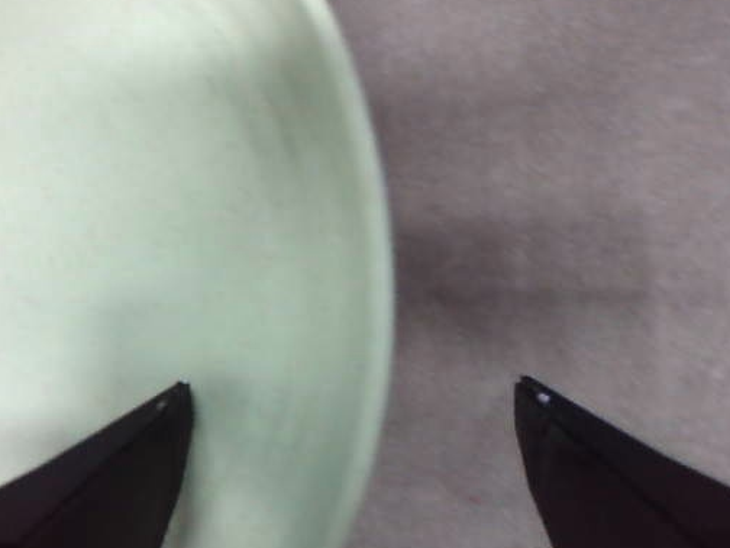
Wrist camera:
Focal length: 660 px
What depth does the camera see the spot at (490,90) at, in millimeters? The spot at (490,90) sits about 297 mm away.
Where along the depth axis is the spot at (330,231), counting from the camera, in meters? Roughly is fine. Approximately 0.13 m.
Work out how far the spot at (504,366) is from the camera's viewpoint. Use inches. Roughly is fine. Roughly 12 in.
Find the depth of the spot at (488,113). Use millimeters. 298 mm or so.
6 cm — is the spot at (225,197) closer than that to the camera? No.
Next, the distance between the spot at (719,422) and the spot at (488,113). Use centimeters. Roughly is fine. approx 16 cm
